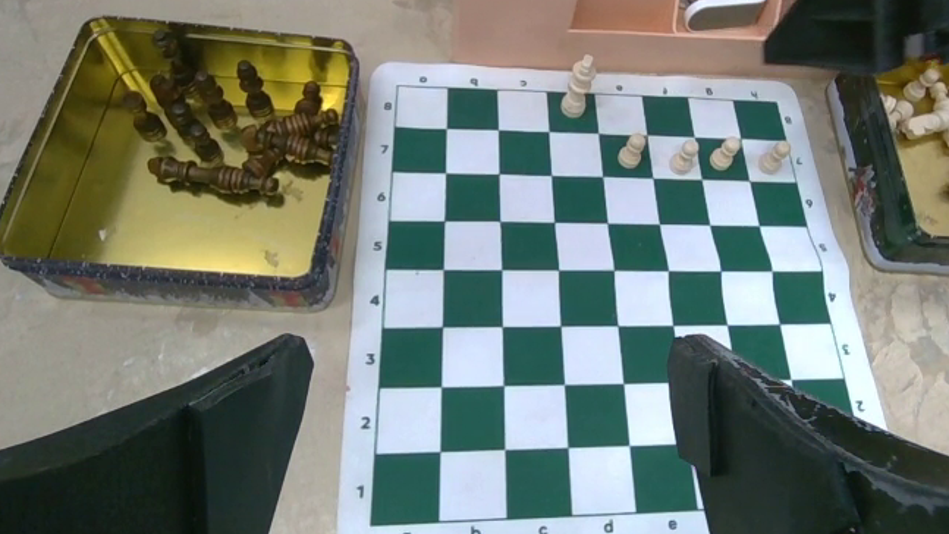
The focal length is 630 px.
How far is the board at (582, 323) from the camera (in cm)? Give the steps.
Real size ≈ 33.2 cm
Endpoints: (352, 312), (860, 338)
Size in the image = sqrt((860 - 352)^2 + (338 - 312)^2) = 509 px
Distance from the camera = focal length * real size / size in the image = 630 * 33.2 / 509 = 41.1 cm
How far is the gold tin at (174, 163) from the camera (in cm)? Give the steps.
Real size ≈ 18.0 cm
Endpoints: (26, 150), (349, 180)
Size in the image = sqrt((349 - 26)^2 + (180 - 150)^2) = 324 px
Distance from the camera = focal length * real size / size in the image = 630 * 18.0 / 324 = 35.0 cm
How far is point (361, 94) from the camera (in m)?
0.446
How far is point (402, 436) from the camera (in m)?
0.358
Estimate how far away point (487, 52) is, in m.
0.467
